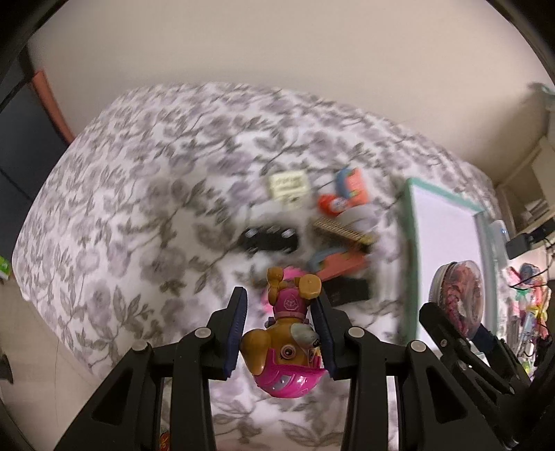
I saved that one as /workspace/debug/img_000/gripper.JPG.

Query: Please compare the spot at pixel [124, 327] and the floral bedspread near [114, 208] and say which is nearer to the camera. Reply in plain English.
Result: Of the spot at pixel [124, 327] and the floral bedspread near [114, 208], the one in front from the camera's view is the spot at pixel [124, 327].
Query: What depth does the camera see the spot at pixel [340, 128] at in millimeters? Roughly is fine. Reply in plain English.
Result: The camera is separated from the spot at pixel [340, 128] by 375 mm.
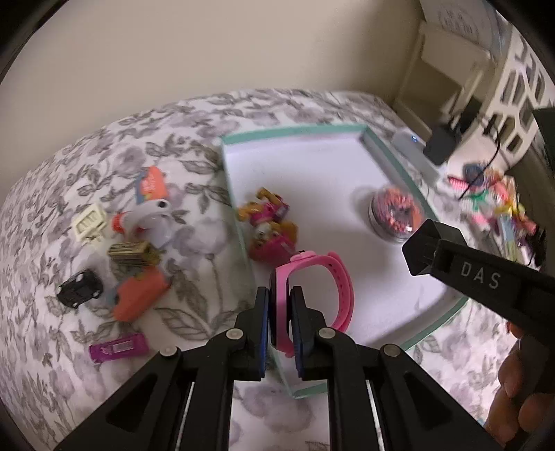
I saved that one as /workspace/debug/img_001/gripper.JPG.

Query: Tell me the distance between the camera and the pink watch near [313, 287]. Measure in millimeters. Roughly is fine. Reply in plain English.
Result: From the lens, the pink watch near [313, 287] is about 192 mm away.
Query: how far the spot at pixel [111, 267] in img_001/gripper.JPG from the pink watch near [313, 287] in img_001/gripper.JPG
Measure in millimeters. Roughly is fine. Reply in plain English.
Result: The Euclidean distance from the spot at pixel [111, 267] in img_001/gripper.JPG to the pink watch near [313, 287] in img_001/gripper.JPG measures 223 mm.
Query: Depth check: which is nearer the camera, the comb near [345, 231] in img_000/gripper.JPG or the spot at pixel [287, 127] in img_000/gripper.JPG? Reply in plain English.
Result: Out of the comb near [345, 231] in img_000/gripper.JPG and the spot at pixel [287, 127] in img_000/gripper.JPG, closest to the camera is the comb near [345, 231] in img_000/gripper.JPG.
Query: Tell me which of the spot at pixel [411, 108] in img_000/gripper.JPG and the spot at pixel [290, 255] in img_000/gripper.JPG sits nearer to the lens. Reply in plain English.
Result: Checking the spot at pixel [411, 108] in img_000/gripper.JPG against the spot at pixel [290, 255] in img_000/gripper.JPG, the one with less depth is the spot at pixel [290, 255] in img_000/gripper.JPG.
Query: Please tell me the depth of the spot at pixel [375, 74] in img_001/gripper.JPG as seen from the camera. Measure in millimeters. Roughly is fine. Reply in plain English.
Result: In camera coordinates, the spot at pixel [375, 74] in img_001/gripper.JPG has a depth of 384 mm.
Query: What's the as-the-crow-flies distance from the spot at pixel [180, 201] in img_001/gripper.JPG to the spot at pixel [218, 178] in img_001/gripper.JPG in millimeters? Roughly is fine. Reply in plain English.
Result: Measured point to point, the spot at pixel [180, 201] in img_001/gripper.JPG and the spot at pixel [218, 178] in img_001/gripper.JPG are 55 mm apart.
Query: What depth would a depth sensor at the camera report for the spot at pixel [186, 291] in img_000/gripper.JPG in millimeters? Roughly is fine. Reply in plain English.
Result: The distance between the camera and the spot at pixel [186, 291] in img_000/gripper.JPG comes out to 244 mm.
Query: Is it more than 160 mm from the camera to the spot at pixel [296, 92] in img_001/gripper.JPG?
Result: yes
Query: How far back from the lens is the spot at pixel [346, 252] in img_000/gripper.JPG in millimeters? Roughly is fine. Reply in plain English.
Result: From where the picture was taken, the spot at pixel [346, 252] in img_000/gripper.JPG is about 255 mm away.
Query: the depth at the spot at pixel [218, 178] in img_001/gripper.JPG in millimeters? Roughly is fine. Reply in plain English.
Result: Looking through the camera, the spot at pixel [218, 178] in img_001/gripper.JPG is about 250 mm away.
